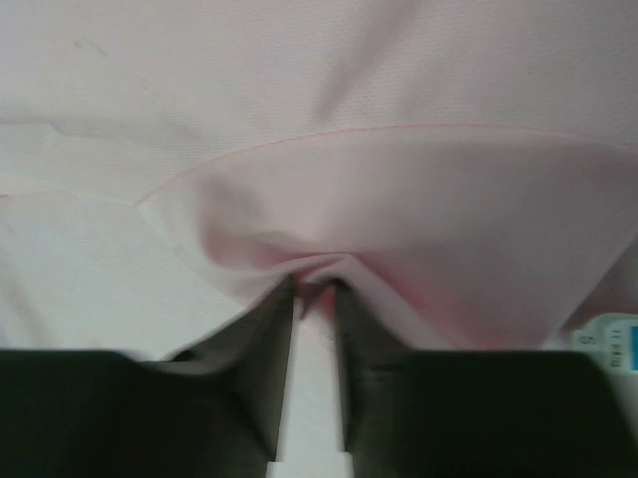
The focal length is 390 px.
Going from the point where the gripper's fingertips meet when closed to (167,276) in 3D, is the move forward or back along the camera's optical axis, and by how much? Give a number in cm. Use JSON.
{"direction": "forward", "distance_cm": 3.6}

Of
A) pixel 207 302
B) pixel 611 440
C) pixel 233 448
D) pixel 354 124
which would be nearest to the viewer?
pixel 611 440

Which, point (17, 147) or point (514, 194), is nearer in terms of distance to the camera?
point (514, 194)

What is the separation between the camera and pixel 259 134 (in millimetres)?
138

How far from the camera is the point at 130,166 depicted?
0.17 m

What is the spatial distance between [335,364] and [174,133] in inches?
4.58

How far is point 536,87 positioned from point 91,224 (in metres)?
0.20

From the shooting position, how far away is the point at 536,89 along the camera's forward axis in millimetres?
106

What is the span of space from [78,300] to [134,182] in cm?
9.8

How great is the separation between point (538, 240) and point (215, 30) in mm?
124

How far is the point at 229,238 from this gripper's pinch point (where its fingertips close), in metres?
0.04

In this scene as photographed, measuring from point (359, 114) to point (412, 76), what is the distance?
0.063ft

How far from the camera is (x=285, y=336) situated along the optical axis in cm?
11.3

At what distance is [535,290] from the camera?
0.13m

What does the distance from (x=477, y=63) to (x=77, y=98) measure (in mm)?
155

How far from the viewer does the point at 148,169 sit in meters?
0.16

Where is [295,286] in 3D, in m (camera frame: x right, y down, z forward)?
(-0.012, 0.019, 0.149)

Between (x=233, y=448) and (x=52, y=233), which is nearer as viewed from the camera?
(x=233, y=448)

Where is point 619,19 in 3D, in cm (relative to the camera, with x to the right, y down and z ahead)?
(7.2, -5.3, 9.5)

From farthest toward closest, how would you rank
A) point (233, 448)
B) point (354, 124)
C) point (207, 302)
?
point (207, 302), point (354, 124), point (233, 448)

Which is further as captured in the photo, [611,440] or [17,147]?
[17,147]

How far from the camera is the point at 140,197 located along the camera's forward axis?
17.0cm

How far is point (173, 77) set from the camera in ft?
0.47

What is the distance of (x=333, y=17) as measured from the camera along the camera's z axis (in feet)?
0.38

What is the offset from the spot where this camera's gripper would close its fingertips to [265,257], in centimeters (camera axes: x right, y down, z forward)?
(-1.9, -1.0, 0.6)

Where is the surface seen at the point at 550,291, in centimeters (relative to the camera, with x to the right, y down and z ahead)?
(7.3, 1.8, 12.6)

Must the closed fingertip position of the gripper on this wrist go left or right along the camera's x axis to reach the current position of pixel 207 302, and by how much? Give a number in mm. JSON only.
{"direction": "left", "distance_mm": 50}
